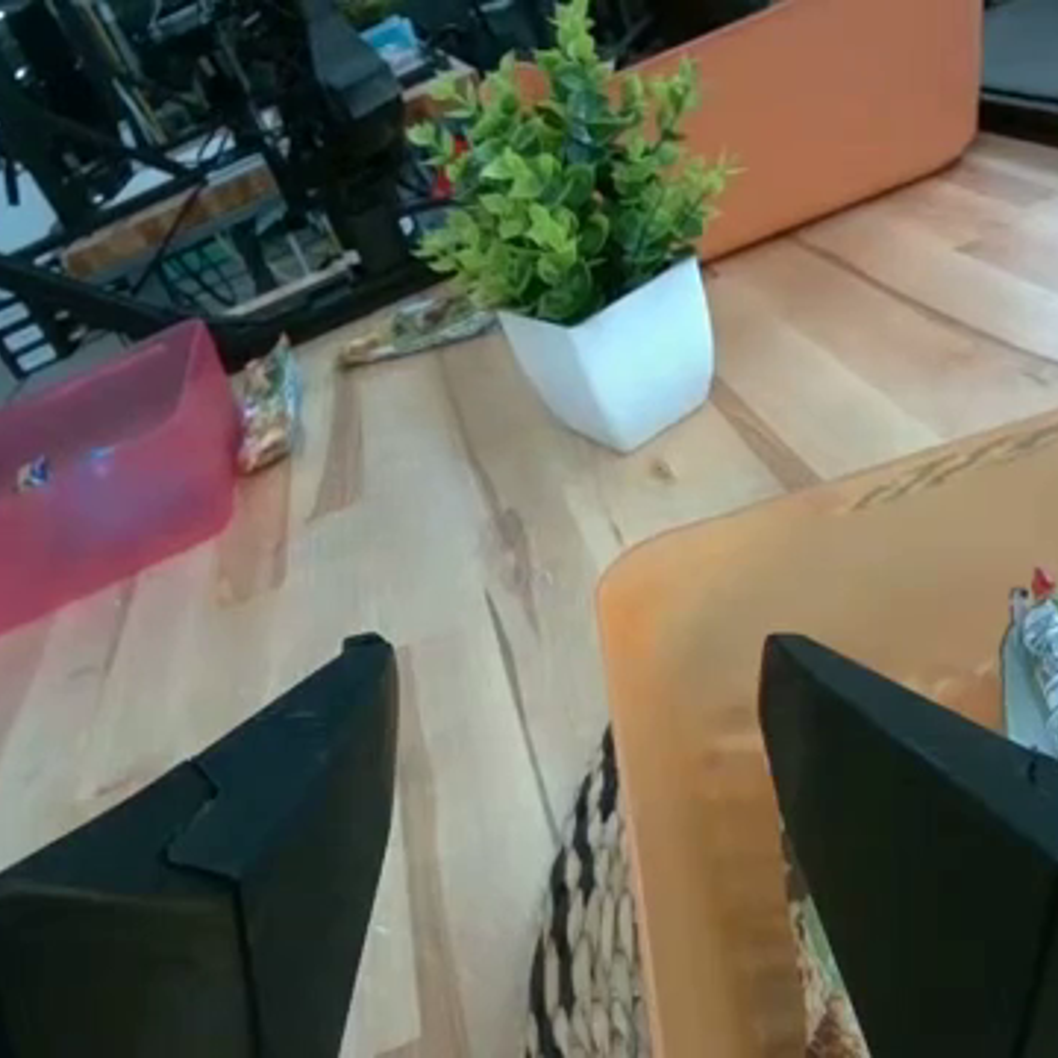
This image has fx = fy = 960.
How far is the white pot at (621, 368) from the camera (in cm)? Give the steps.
True size ≈ 8.0 cm
Edges: (536, 390), (714, 339)
Size in the image = √((714 - 536)² + (390 - 339)²) = 185 px
Depth = focal length × true size / size in the image = 960 × 8.0 / 185 = 41.5 cm
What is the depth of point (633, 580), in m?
0.229
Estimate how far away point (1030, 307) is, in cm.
39.1
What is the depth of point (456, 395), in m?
0.535
